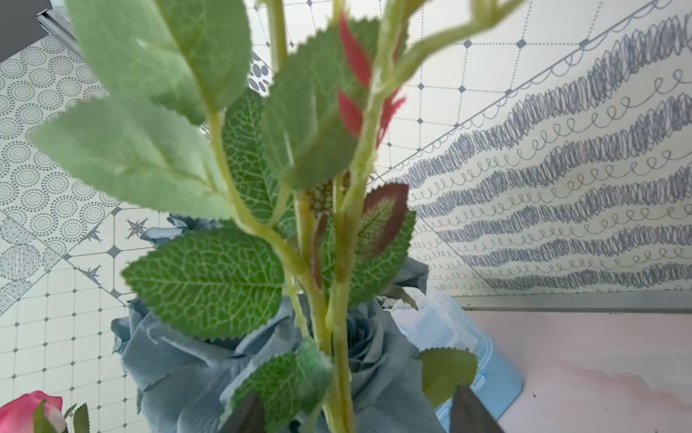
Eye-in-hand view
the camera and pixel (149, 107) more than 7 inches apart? No
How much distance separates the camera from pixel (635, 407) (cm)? 32.3
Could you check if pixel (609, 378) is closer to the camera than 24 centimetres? No
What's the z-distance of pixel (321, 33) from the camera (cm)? 7.5
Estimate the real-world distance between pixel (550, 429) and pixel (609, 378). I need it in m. 0.078
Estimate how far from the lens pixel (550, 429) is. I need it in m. 0.373
